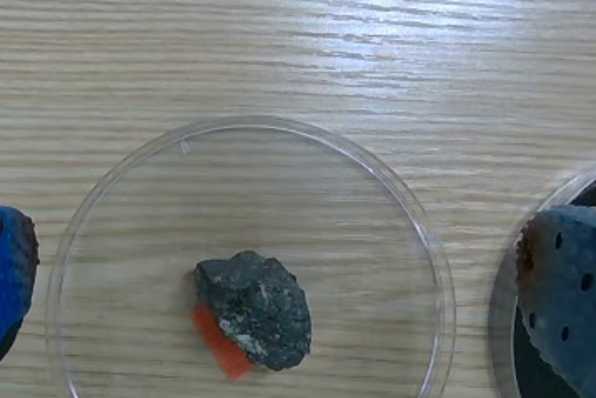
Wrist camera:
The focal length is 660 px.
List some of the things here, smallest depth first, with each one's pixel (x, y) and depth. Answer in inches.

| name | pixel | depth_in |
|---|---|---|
| dark gray rock | [257, 302] | 5.9 |
| orange tape piece | [235, 363] | 6.1 |

